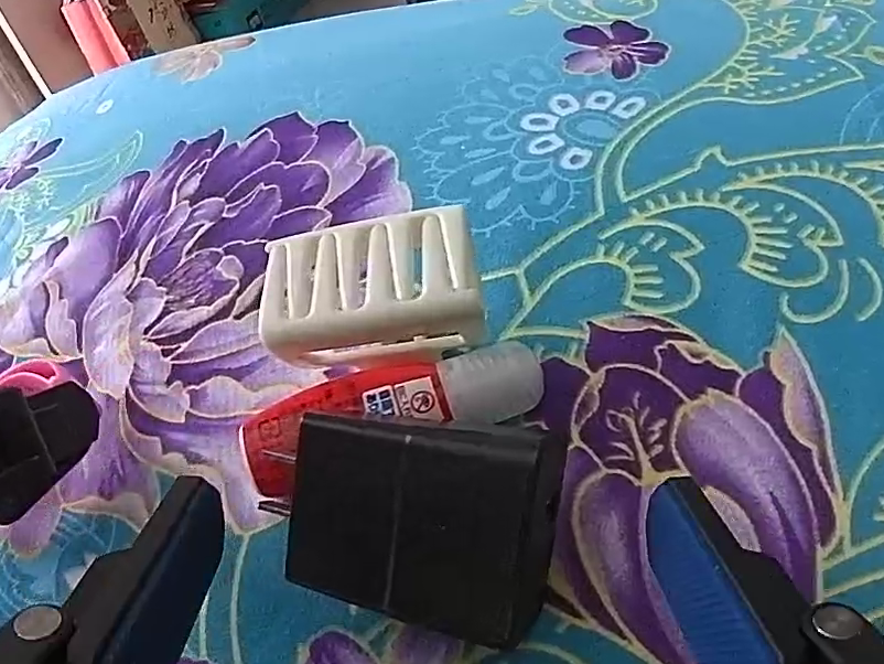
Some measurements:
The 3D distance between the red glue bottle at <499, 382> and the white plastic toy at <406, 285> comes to 3cm.
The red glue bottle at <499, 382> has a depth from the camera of 16cm.
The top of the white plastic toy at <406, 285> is 4cm above the table.
